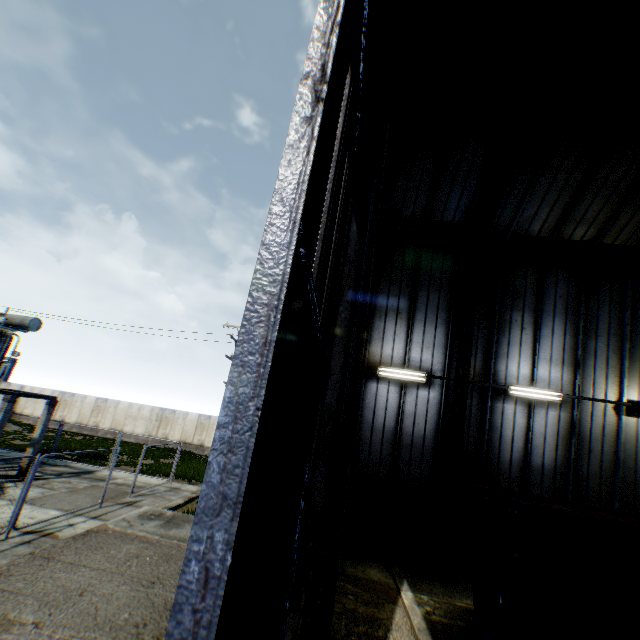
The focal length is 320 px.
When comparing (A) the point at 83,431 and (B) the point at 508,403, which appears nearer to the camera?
(B) the point at 508,403

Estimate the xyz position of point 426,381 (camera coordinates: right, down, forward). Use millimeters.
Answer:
(3822, 2207, 11484)

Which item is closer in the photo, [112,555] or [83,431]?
[112,555]

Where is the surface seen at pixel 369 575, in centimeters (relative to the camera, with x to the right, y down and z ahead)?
(141, 729, 912)

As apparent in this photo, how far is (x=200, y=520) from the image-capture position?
1525mm

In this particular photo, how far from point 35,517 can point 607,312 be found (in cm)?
2065

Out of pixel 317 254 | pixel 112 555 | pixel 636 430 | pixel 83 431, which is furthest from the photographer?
pixel 83 431

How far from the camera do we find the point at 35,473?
31.4 ft

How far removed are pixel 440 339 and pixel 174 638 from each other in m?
11.4

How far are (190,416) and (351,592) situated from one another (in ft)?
90.7

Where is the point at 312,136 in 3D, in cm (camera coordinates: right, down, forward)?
(-5, -130, 226)

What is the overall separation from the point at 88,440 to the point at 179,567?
1091 inches

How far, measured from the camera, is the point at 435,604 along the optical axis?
8.08 m

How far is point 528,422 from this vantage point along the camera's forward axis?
1105 centimetres

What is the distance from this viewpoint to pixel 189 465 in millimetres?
23375

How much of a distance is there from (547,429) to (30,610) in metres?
14.0

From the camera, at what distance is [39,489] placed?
13.4 m

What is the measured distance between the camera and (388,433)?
1141 centimetres

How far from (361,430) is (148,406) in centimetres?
2856

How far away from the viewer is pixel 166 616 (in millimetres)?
5984

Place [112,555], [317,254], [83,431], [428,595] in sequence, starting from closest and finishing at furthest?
[317,254] → [112,555] → [428,595] → [83,431]

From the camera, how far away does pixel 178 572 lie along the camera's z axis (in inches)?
299

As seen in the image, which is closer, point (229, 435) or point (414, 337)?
point (229, 435)
